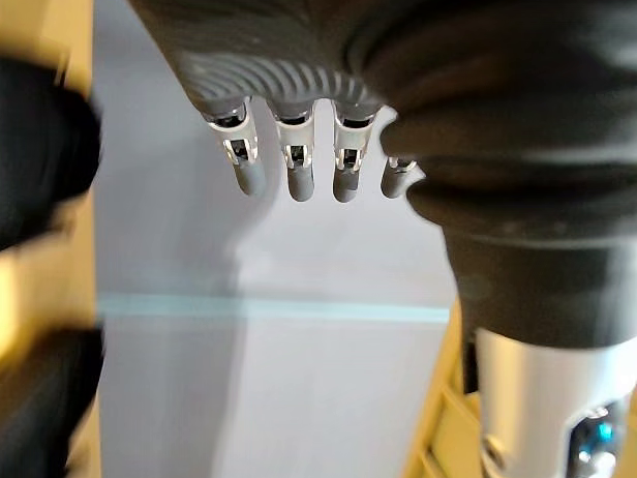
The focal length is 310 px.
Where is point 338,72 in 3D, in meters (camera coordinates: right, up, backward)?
(0.005, 0.042, -0.080)

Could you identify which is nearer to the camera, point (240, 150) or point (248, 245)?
point (240, 150)

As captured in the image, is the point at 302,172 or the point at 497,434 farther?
the point at 302,172

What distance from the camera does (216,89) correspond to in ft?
0.339

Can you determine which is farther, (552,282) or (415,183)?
(415,183)

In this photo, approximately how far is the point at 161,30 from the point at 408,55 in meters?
0.058

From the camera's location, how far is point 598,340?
0.043 meters

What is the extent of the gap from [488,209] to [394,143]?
0.025m

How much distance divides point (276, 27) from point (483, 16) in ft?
0.140

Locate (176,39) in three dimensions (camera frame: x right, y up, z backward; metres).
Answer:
(-0.033, 0.046, -0.076)

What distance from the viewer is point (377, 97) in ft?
0.249

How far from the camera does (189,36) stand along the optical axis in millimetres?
74

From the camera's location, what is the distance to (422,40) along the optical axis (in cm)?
4.8

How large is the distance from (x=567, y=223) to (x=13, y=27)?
0.368 meters

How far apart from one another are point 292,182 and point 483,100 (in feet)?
0.532

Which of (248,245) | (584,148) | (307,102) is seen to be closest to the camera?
(584,148)

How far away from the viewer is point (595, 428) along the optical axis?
0.046 meters

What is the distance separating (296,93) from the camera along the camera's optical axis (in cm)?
9.7

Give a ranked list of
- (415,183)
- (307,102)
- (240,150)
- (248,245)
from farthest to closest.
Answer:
(248,245) > (240,150) > (307,102) > (415,183)

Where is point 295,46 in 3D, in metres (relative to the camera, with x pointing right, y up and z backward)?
(-0.005, 0.043, -0.072)

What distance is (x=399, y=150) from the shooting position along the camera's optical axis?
0.209 ft

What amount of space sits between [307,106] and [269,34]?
0.174ft

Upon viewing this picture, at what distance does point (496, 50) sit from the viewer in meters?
0.041
